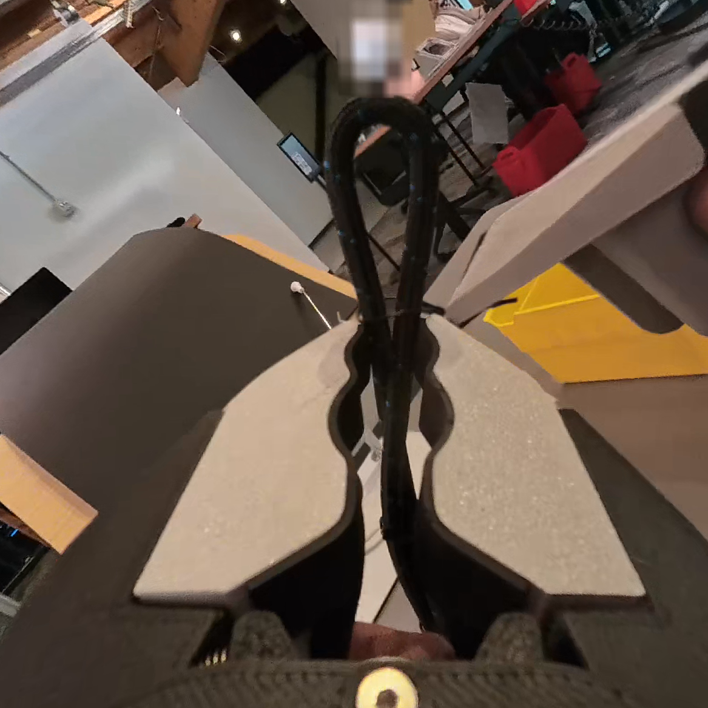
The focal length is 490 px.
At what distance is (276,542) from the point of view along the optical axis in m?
0.07

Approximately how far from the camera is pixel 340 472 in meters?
0.08

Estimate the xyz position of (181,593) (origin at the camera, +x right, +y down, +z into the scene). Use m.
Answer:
(-0.022, 0.031, 0.064)

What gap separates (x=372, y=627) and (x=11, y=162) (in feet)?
16.76

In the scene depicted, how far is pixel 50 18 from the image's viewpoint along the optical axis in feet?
11.94

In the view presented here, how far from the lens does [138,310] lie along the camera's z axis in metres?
0.54

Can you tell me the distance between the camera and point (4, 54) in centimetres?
364.9

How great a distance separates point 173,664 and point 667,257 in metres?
0.13

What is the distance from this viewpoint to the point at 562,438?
3.29 inches

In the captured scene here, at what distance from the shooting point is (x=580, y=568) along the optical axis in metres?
0.06

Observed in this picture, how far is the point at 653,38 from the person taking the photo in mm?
3190

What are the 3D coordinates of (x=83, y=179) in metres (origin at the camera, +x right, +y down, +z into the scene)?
(-2.260, -1.469, 4.386)

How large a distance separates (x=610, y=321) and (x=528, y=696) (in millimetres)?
344

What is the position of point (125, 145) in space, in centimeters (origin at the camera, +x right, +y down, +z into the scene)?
(-198.7, -183.3, 455.1)

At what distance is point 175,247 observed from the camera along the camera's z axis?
59.5 cm

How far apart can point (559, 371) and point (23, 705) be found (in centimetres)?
43.9
